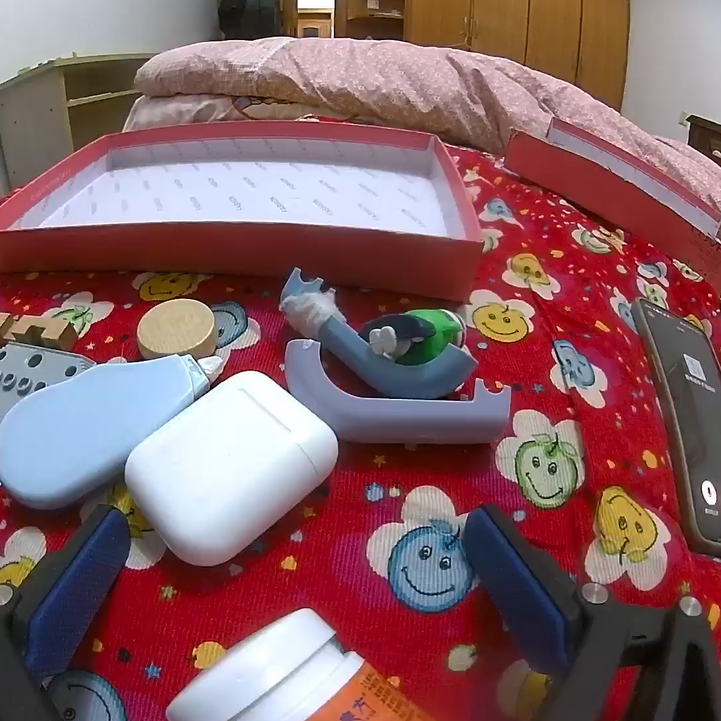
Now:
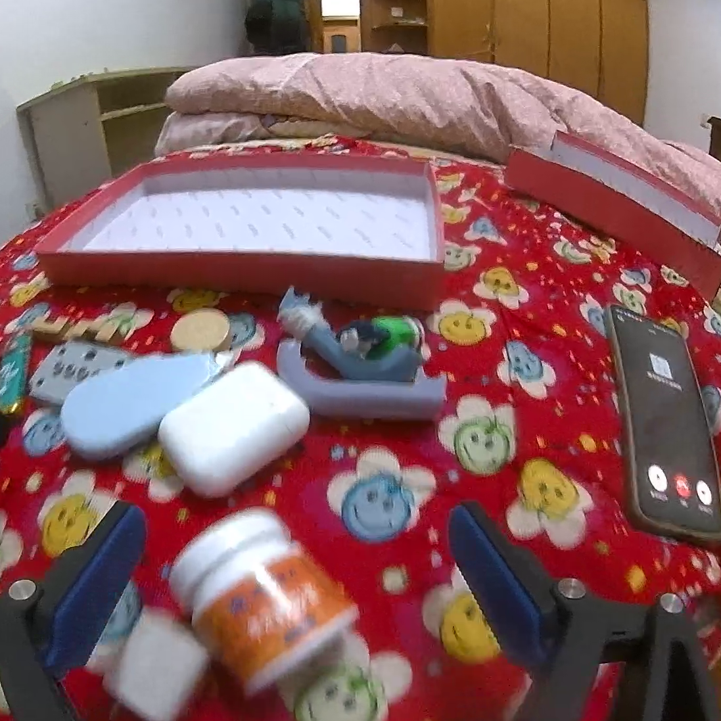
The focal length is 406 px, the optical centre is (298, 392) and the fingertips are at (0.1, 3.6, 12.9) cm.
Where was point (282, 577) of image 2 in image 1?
[349, 720]
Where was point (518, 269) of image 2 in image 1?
[544, 256]
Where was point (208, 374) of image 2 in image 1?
[191, 385]
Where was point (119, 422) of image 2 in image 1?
[71, 457]
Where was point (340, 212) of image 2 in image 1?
[336, 186]
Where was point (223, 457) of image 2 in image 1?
[223, 508]
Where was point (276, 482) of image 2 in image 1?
[296, 538]
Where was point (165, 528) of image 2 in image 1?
[144, 607]
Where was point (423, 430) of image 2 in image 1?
[478, 456]
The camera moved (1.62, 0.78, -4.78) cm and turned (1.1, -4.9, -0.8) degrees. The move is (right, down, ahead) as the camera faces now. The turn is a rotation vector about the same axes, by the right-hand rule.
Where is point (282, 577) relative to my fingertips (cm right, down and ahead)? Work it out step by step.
Match in image 1: (349, 720)
Lens distortion: too large to triangulate
Depth by eye ≈ 9.7 cm
Right of the camera ≈ -0.4 cm
Down from the camera ≈ 4.8 cm
From the fingertips = (right, down, depth) − fingertips = (-0.4, 4.8, 9.7) − (0.1, 3.6, 12.9) = (-0.5, 1.2, -3.2) cm
Between the fingers? maybe
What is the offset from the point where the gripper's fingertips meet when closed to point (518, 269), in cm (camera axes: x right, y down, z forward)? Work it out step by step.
Match in image 1: (544, 256)
Lens distortion: too large to triangulate
Depth by eye ≈ 24.1 cm
Right of the camera ≈ 15.3 cm
Down from the camera ≈ -8.5 cm
From the fingertips = (right, down, depth) − fingertips = (15.3, -8.5, 24.1) − (0.1, 3.6, 12.9) = (15.2, -12.1, 11.2) cm
Between the fingers? no
